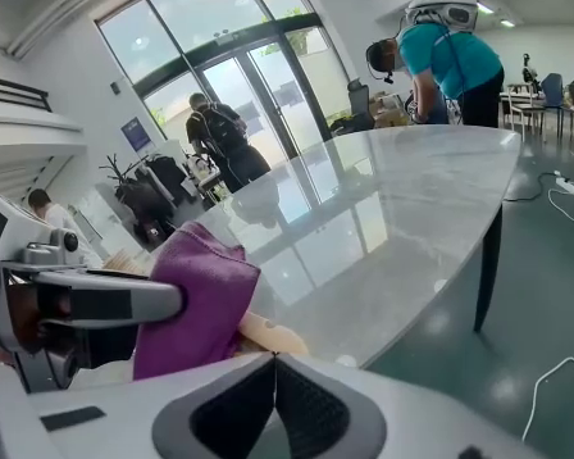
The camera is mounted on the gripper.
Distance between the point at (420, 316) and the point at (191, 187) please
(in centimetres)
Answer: Best guess: 309.2cm.
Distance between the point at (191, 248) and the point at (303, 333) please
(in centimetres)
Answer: Best guess: 10.9cm.
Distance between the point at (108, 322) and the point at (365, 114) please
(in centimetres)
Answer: Best guess: 351.6cm.
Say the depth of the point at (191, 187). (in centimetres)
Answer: Roughly 271.7cm.
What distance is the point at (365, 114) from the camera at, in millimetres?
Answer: The depth is 2762mm.
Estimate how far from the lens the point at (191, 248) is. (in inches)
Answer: The camera is 5.6in from the point at (191, 248).
